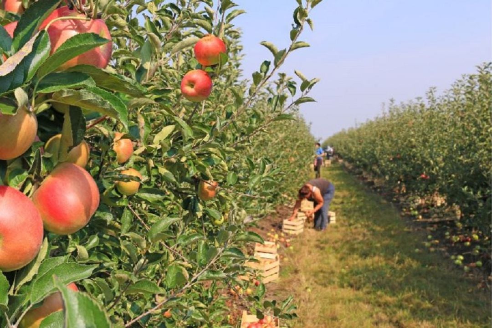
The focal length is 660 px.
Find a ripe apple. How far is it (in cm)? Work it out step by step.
Pixel: (74, 29)
Edges: (48, 16), (110, 58)
Apparent size = √((110 − 48)² + (58 − 16)²) = 75 px
Real size ≈ 8.4 cm
Distance from the camera = focal length × real size ÷ apparent size = 660 × 8.4 ÷ 75 = 73.9 cm
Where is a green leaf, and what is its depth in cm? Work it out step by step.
Pixel: (110, 80)
Edges: (70, 68), (144, 92)
Apparent size = √((144 − 70)² + (92 − 68)²) = 78 px
Real size ≈ 8.6 cm
Distance from the camera = focal length × real size ÷ apparent size = 660 × 8.6 ÷ 78 = 72.8 cm
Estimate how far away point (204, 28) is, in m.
0.97
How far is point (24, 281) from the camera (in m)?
0.72
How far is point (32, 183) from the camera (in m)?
0.73
